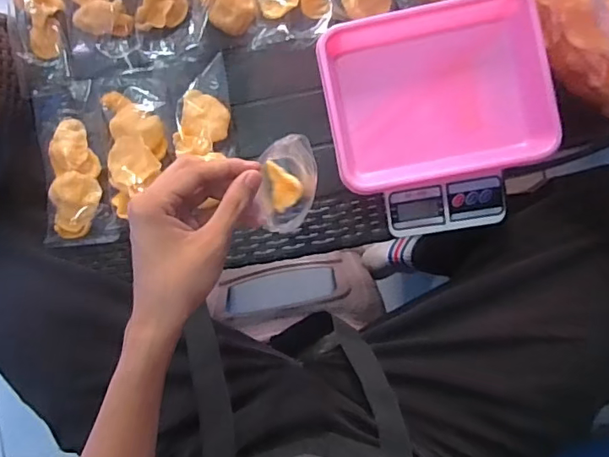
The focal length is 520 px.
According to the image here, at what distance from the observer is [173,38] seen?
1.942 ft

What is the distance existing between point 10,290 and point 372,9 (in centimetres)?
55.9

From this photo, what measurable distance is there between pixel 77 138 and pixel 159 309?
345 mm

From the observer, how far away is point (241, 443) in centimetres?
45.7

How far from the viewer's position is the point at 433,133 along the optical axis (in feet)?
1.94

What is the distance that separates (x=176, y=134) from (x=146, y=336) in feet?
1.02

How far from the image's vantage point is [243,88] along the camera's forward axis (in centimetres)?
61.4

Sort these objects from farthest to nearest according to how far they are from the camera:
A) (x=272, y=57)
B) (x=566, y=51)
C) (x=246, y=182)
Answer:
(x=272, y=57) → (x=566, y=51) → (x=246, y=182)

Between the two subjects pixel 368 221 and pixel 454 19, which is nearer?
pixel 454 19

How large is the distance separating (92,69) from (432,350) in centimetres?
49.7

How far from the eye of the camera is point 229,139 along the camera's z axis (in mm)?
617

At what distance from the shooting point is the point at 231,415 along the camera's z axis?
0.49 meters

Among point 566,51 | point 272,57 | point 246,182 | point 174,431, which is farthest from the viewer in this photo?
point 272,57

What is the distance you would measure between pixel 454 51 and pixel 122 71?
0.38 meters

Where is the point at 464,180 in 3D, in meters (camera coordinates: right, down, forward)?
(0.176, -0.055, 0.605)

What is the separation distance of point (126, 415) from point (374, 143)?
1.256 ft

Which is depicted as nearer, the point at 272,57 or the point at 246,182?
the point at 246,182

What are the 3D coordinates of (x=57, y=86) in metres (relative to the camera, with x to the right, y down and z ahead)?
(-0.300, -0.172, 0.589)

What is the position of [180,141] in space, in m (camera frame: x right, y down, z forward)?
(-0.147, -0.103, 0.591)

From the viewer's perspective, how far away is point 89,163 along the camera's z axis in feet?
1.94

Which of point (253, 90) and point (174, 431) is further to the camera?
point (253, 90)

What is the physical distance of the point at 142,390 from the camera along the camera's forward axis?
360 millimetres

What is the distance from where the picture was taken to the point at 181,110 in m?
0.60
